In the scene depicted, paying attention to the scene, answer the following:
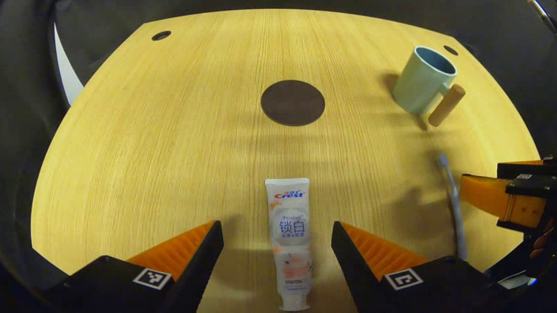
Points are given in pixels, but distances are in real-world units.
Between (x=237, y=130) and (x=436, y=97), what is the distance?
31.6cm

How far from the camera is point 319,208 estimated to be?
242 mm

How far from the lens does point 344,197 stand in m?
0.247

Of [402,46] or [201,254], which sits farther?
[402,46]

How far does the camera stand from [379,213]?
23.7cm

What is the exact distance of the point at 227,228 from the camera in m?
0.231

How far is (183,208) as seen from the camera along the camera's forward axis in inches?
9.44

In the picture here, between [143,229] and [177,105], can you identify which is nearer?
[143,229]

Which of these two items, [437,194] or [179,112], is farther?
[179,112]

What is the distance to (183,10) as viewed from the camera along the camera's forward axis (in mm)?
456

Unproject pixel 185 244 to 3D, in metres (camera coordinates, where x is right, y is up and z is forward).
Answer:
(-0.057, -0.064, 0.117)

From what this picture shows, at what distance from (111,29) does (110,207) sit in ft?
2.042

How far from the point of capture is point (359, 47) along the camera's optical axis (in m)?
0.395

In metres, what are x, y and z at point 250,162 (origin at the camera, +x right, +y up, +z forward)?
(-0.035, -0.009, 0.270)

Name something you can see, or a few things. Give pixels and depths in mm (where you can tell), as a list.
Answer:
- wooden desktop [170,123]: 297 mm
- white toothpaste tube [288,237]
- dark round coaster [292,102]: 314 mm
- toothbrush [453,204]: 230 mm
- cup [423,79]: 248 mm

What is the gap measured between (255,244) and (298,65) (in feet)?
1.095

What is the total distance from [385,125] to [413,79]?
0.094 metres

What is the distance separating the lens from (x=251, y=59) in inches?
14.42
